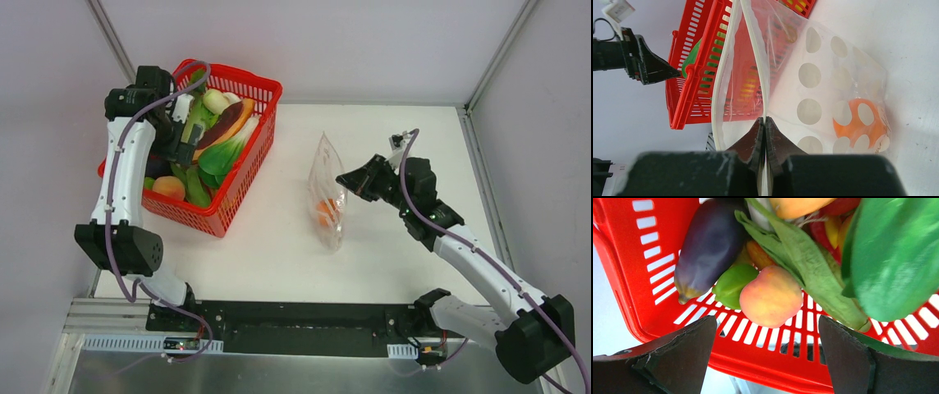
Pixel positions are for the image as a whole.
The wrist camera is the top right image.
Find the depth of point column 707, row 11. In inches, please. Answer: Point column 707, row 11 sits about 22.8 in away.
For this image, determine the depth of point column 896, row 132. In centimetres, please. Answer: 26.2 cm from the camera.
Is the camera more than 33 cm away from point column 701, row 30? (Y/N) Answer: Y
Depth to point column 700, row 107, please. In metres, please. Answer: Looks like 0.407 m.
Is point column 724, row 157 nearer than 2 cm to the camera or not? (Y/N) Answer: N
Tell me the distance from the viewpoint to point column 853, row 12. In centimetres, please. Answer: Around 35.2 cm.
